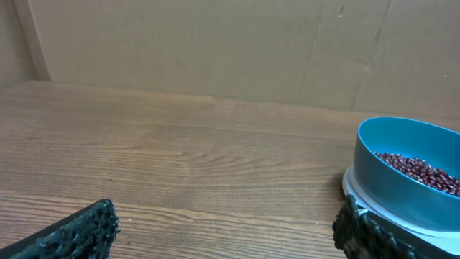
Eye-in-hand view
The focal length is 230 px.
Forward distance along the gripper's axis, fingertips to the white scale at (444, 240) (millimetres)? 102 millimeters or so.
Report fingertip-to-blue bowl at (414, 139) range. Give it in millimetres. 370 millimeters.
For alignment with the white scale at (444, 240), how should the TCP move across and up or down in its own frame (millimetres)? Go 230 millimeters to the right and 144 millimeters down.
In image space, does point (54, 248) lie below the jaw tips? Yes.
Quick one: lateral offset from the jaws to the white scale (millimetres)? 230 millimeters to the right.
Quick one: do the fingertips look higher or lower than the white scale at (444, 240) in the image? The fingertips are higher in the image.
